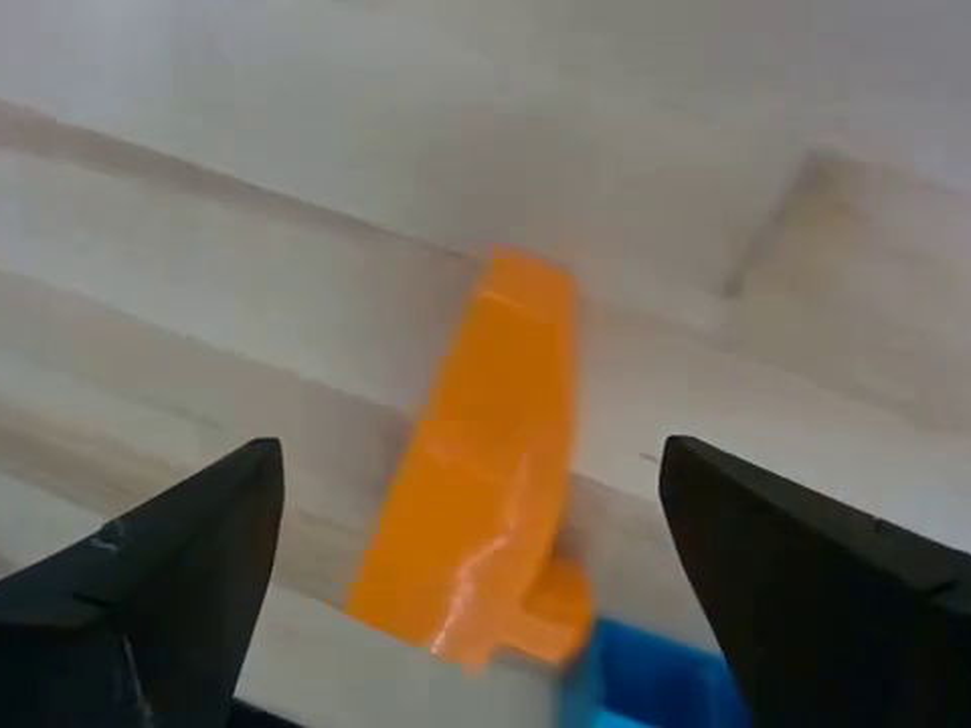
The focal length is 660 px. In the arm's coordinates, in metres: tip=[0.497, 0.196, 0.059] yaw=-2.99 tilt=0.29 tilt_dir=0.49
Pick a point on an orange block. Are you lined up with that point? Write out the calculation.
Orange block: at (478, 486)
Where the gripper would land: (520, 379)
Gap right in the image: about -0.007 m
Gap up in the image: about -0.025 m
Image right, in the arm's axes = (cos(yaw), sin(yaw)) = (cos(-2.99), sin(-2.99)) = (-0.989, -0.151)
Image up, in the arm's axes = (-sin(yaw), cos(yaw)) = (0.151, -0.989)
Move = gap right * image right + gap up * image up = -0.007 * (-0.989, -0.151) + (-0.025) * (0.151, -0.989) = (0.003, 0.026) m
Target = tip + move = (0.497, 0.196) + (0.003, 0.026) = (0.500, 0.222) m
Length of the move = sqrt(0.003^2 + 0.026^2) = 0.026 m
Lined up (within 0.02 m)? 0.026 >= 0.02, so no
